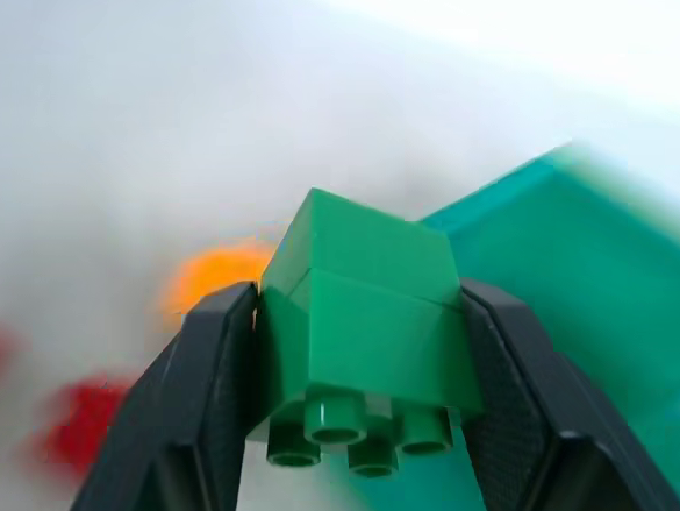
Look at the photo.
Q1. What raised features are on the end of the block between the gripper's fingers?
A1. It has round, hollow-ended studs sticking out of it.

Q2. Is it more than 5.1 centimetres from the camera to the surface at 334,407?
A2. Yes.

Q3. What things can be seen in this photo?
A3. A green studded block, two dark gripper fingers, a blurry teal object, and blurry orange and red objects on a pale surface.

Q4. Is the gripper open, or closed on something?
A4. Closed on a block

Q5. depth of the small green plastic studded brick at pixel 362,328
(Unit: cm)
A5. 7

